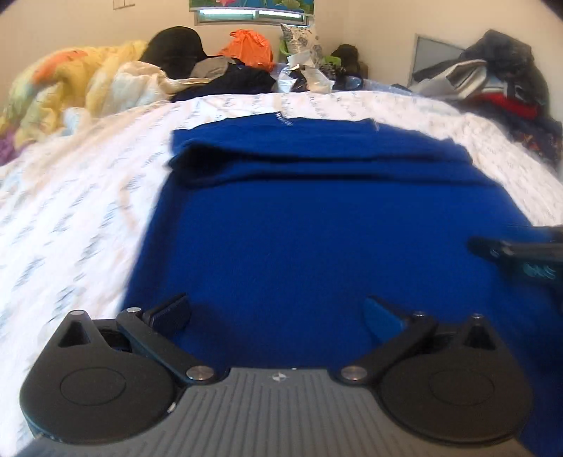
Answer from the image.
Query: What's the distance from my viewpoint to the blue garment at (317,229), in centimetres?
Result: 19.7
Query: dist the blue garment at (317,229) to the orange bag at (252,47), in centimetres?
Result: 146.8
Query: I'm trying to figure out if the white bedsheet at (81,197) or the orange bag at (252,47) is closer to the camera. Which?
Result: white bedsheet
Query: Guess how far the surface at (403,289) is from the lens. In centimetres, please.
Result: 15.3
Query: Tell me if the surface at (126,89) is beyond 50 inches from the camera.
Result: Nope
